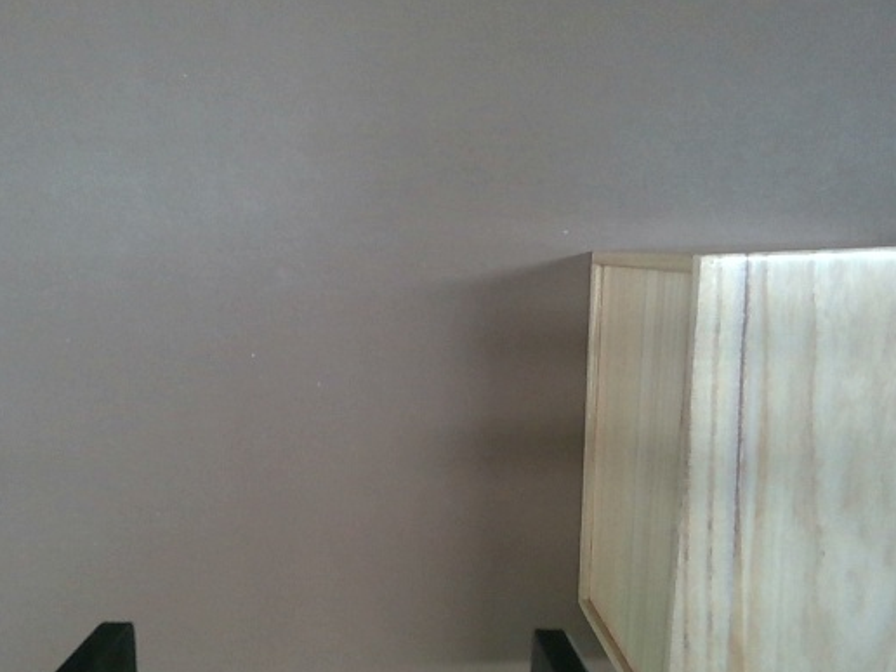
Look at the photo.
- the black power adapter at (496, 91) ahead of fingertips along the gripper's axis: No black power adapter visible
